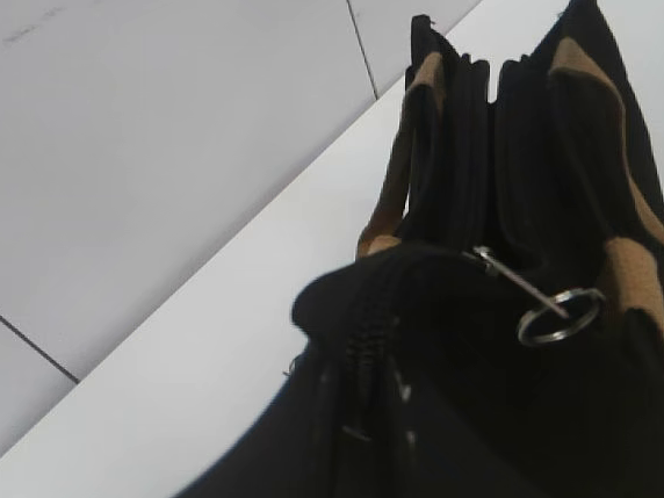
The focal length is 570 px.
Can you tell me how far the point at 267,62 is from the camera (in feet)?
1.59

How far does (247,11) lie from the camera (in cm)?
45.0

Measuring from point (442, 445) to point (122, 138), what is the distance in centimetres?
40.1

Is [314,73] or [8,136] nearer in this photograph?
[8,136]

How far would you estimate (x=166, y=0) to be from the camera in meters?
0.40

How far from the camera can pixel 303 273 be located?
16.79 inches

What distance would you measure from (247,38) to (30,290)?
0.836ft

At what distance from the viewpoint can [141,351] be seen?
0.43 m

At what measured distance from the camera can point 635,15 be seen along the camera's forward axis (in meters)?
0.46

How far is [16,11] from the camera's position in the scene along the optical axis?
13.54 inches

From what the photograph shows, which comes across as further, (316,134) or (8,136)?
(316,134)

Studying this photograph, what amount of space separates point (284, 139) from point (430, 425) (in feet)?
1.54

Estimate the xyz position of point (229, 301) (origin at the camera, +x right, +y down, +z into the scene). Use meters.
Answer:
(-0.077, 0.039, 0.435)

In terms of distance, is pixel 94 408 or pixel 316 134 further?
pixel 316 134

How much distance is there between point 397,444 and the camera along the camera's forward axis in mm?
78

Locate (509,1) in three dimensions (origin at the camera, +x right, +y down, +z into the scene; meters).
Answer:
(0.173, -0.241, 0.544)

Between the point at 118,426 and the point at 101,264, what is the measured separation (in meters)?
0.13

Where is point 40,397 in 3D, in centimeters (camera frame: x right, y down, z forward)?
(-22.3, 11.3, 45.3)

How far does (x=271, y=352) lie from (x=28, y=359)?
0.20m

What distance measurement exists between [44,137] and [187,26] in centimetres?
12.9

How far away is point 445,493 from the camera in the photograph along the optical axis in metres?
0.07
